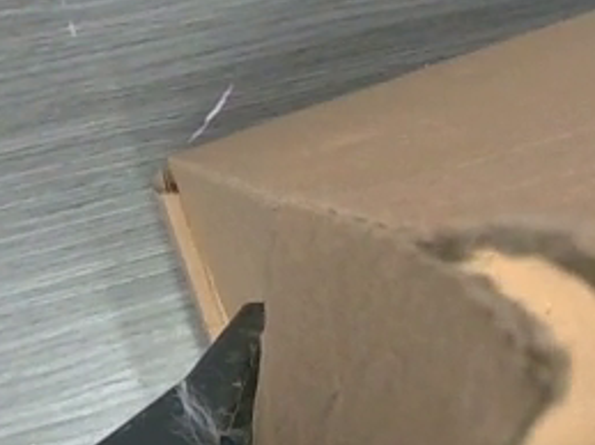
The range from the camera to point (198, 136) is 32.2 cm.
The photo places point (113, 209) at a depth of 31.9 cm.
Measured point to point, point (56, 368) and point (164, 363) are 3.8 cm apart.
